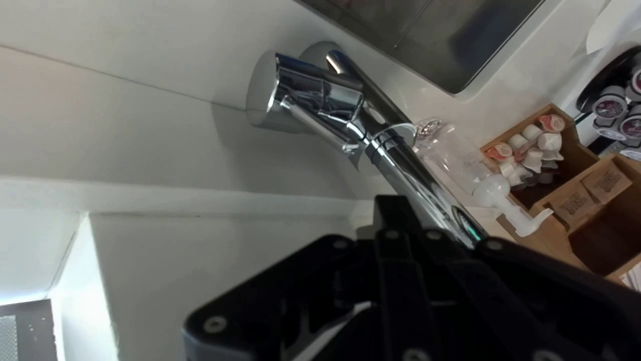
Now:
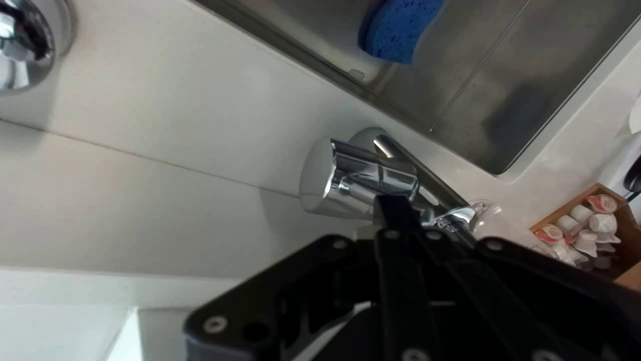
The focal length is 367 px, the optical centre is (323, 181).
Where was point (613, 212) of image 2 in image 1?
[560, 132]
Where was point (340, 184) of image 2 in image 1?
[283, 101]
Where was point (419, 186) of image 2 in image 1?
[364, 102]
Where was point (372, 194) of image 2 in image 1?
[317, 111]
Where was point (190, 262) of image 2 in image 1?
[136, 172]
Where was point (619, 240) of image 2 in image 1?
[562, 158]
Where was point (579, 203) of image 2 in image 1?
[531, 123]
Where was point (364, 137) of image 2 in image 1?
[316, 51]
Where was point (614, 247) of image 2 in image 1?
[557, 164]
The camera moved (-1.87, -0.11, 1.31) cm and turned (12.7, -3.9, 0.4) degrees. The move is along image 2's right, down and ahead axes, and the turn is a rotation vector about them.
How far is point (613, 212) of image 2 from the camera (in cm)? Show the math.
Match in image 1: (560, 132)
Lens distortion: small
Corrected for the turn = (560, 132) rotated by (-12.7, 3.9, -0.4) degrees = (596, 212)
Parallax in x = 596 - 613 = -17 px
Pixels from centre = 596 - 323 = 273 px
Depth = (focal length * move right - pixels from centre * move ahead) / parallax = (367 * (-1.87) - 273 * 1.31) / (-17) = (-686.29 - 357.63) / (-17) = -1043.92 / (-17) = 61.4 cm
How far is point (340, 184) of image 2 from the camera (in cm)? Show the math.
Match in image 1: (283, 101)
Lens distortion: small
Corrected for the turn = (283, 101) rotated by (-12.7, 3.9, -0.4) degrees = (309, 184)
Parallax in x = 309 - 340 = -31 px
Pixels from centre = 309 - 323 = -14 px
Depth = (focal length * move right - pixels from centre * move ahead) / parallax = (367 * (-1.87) - (-14) * 1.31) / (-31) = (-686.29 - (-18.34)) / (-31) = -667.95 / (-31) = 21.5 cm
